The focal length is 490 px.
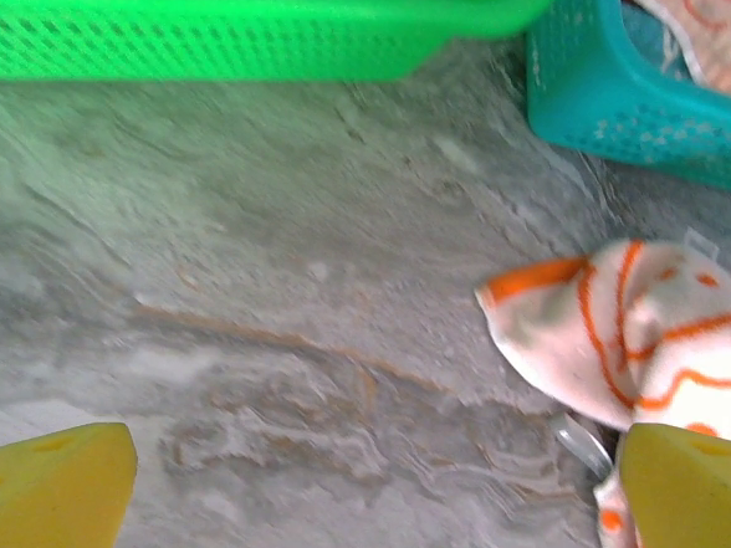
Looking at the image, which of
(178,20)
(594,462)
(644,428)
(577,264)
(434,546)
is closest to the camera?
(644,428)

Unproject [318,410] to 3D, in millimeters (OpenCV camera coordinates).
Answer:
(-22, 65, 234)

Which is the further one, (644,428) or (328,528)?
(328,528)

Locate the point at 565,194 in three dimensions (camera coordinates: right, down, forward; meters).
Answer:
(0.129, -0.051, 0.313)

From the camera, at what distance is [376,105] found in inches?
11.15

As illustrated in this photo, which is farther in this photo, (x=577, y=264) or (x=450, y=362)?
(x=577, y=264)

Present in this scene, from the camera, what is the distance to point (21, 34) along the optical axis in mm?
175

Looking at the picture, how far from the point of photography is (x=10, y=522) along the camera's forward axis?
2.57 inches

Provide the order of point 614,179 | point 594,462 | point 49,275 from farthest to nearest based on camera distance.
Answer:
point 614,179
point 594,462
point 49,275

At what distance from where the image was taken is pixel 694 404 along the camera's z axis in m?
0.240

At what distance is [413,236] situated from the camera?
27.2cm

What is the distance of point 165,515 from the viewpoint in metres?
0.205

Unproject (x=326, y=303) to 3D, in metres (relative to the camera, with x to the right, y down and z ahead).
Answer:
(-0.020, 0.015, 0.247)

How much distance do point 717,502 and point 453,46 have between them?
0.302m

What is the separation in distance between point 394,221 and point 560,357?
0.115 meters

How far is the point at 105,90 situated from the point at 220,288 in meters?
0.113

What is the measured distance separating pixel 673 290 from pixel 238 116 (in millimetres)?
246

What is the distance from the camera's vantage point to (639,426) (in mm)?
89

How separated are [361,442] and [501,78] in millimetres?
244

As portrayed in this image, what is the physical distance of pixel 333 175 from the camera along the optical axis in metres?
0.265

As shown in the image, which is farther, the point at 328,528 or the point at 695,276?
the point at 695,276

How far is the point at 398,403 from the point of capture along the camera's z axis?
248 millimetres

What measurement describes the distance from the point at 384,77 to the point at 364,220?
0.273 feet
